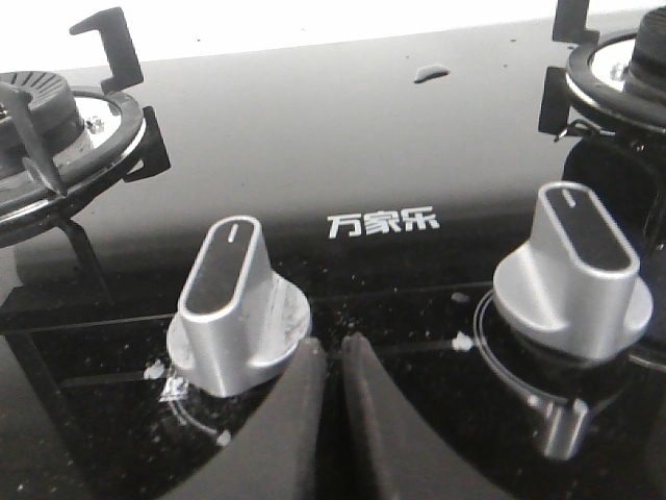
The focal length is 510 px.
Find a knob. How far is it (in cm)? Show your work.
Pixel: (241, 320)
Endpoints: (209, 393), (268, 259)
Size in pixels = √((268 - 209)² + (393 - 259)²) = 146 px
True size ≈ 4.2 cm
Distance from the camera = focal length · true size / size in pixels = 510 · 4.2 / 146 = 14.7 cm
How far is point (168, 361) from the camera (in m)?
0.17
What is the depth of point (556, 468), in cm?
13.0
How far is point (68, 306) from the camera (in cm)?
19.9
